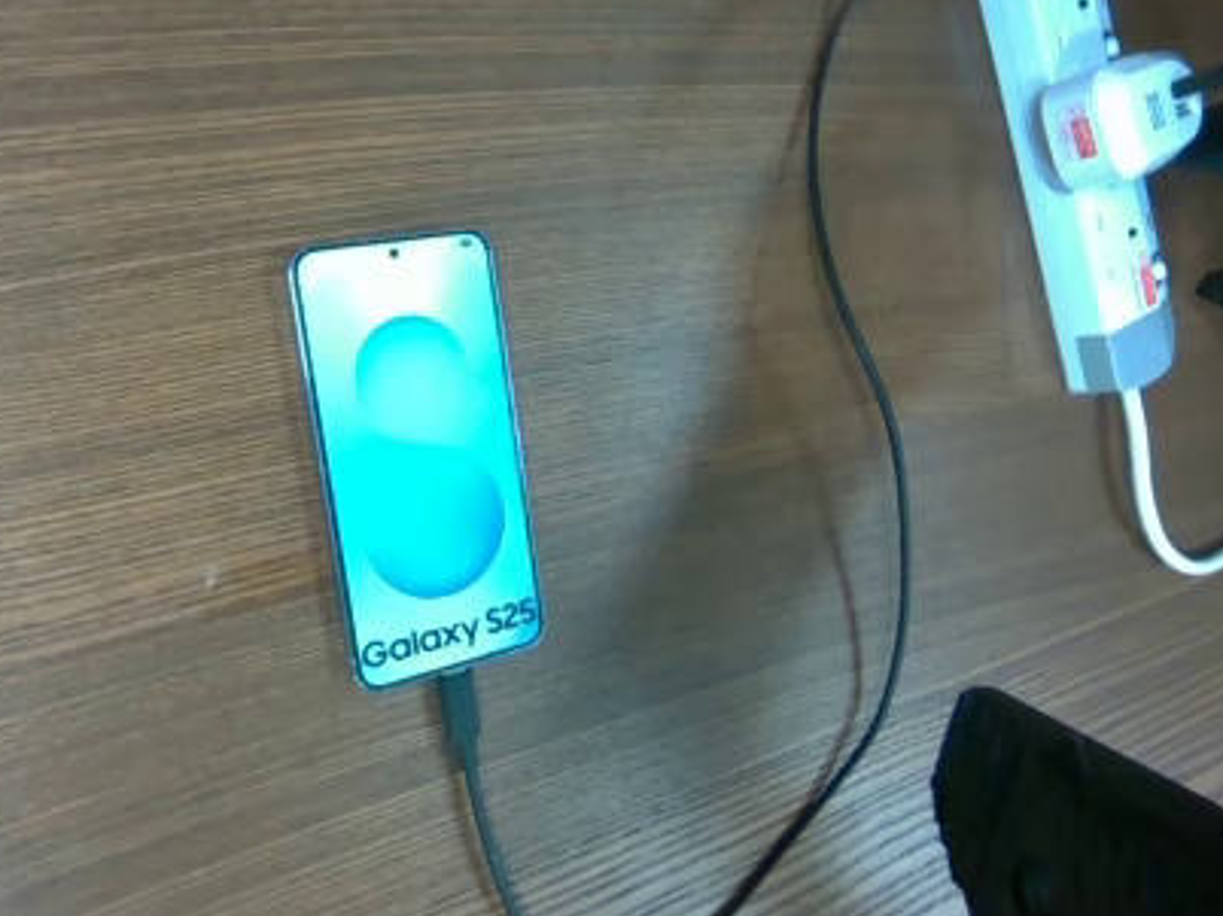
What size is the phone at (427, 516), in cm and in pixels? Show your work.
Physical size ≈ 14.3 cm
Endpoints: (387, 242), (450, 666)
Apparent size = sqrt((450 - 387)^2 + (666 - 242)^2) = 429 px
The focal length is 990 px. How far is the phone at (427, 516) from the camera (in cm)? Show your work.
Depth = focal length * physical size / apparent size = 990 * 14.3 / 429 = 33.0 cm
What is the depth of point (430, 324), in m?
0.33
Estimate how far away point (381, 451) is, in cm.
32.4
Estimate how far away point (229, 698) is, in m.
0.31
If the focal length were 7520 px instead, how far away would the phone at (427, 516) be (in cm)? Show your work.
Depth = focal length * physical size / apparent size = 7520 * 14.3 / 429 = 250.7 cm
